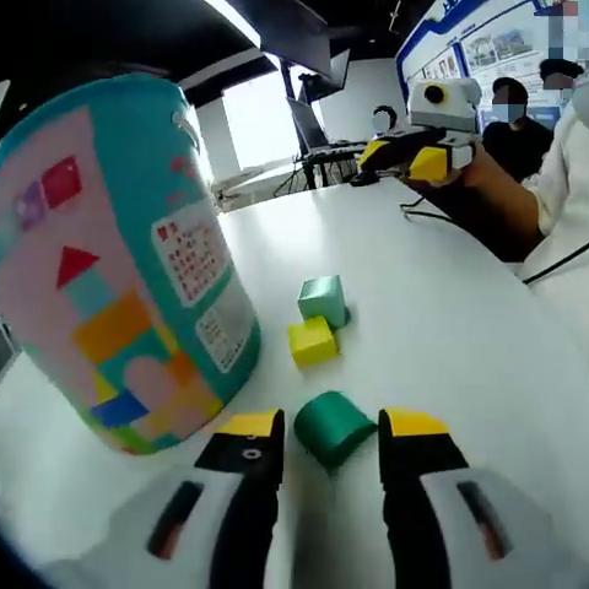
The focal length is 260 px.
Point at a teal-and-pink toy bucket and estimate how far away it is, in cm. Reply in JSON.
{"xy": [113, 276], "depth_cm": 8.5}
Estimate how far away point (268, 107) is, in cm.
357.5
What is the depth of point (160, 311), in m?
0.107
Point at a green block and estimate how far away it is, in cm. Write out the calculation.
Position in the image: (320, 300)
Opposite edges: (300, 307), (343, 300)
Span in pixels = √((343 - 300)² + (307 - 300)²) = 44 px
Actual span ≈ 3.2 cm
Distance = focal length × actual span / span in pixels = 260 × 3.2 / 44 = 18.9 cm
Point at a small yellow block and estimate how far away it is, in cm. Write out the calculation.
Position in the image: (312, 342)
Opposite edges: (291, 348), (331, 334)
Span in pixels = √((331 - 291)² + (348 - 334)²) = 42 px
Actual span ≈ 2.8 cm
Distance = focal length × actual span / span in pixels = 260 × 2.8 / 42 = 17.3 cm
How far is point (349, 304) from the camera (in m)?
0.217
